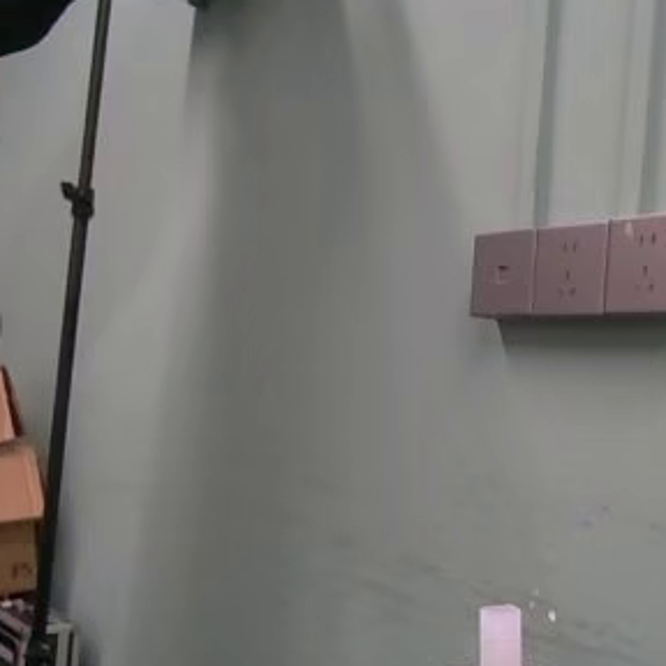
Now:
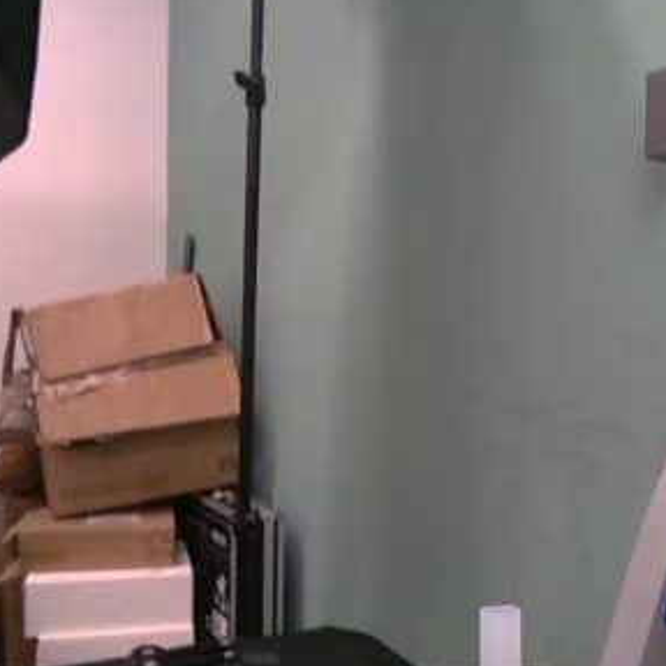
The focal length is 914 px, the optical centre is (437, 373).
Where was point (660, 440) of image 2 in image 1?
[472, 583]
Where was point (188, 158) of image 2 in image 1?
out of view
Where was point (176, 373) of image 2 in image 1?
out of view
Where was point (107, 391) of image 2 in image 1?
out of view
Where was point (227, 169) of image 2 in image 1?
[42, 255]
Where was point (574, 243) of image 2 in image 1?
[399, 383]
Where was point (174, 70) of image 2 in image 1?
out of view
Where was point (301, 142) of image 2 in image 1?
[126, 240]
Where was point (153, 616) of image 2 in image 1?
out of view
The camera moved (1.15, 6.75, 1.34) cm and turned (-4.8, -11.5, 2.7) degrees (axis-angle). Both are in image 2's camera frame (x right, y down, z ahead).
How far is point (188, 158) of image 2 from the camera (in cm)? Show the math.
Same point in image 1: out of view, so can't triangulate
Depth by eye ≈ 242.6 cm
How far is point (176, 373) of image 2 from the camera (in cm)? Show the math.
Same point in image 1: out of view, so can't triangulate
Depth by eye ≈ 182.1 cm
